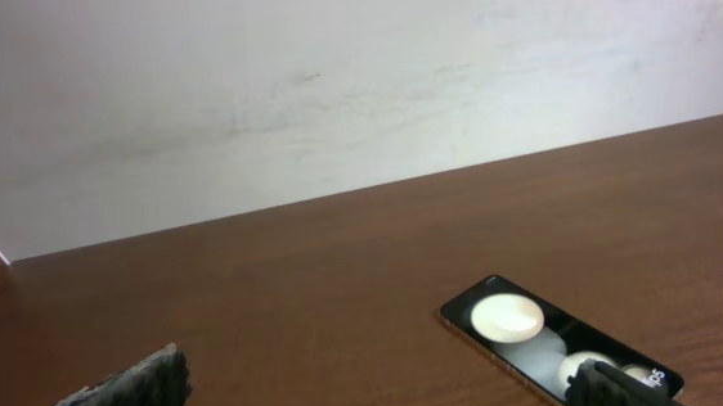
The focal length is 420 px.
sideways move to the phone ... Right 111 mm
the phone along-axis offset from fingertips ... 181 mm
